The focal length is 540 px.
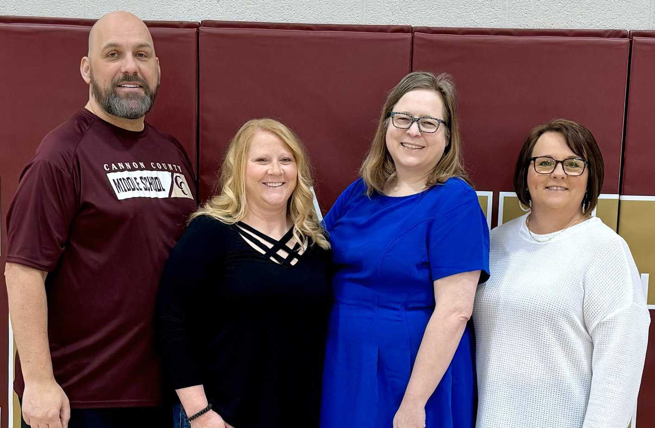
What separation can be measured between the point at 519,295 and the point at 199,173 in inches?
47.6

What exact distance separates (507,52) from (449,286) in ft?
3.28

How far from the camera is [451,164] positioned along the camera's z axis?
62.9 inches

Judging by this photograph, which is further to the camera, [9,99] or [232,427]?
[9,99]

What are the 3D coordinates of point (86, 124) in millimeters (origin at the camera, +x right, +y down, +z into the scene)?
(-716, -267, 1595)

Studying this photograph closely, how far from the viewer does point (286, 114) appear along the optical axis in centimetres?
200

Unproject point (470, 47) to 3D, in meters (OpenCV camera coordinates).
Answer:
(0.53, -0.61, 1.97)

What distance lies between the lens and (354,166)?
2041mm

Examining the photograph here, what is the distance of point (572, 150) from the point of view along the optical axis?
5.22 ft

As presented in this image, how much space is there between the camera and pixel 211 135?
201 cm

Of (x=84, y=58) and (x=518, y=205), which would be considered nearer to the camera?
(x=84, y=58)

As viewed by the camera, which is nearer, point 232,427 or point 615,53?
point 232,427

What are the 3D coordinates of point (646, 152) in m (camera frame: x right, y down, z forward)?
(1.18, -0.23, 1.98)

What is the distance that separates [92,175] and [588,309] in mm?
1422

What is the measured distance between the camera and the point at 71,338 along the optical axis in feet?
5.04

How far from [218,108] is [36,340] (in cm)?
100

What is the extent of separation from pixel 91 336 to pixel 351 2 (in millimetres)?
1686

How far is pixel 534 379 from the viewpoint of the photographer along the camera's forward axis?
1.49 meters

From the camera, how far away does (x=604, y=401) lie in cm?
142

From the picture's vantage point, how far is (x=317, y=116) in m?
2.00

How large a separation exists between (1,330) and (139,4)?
143 cm
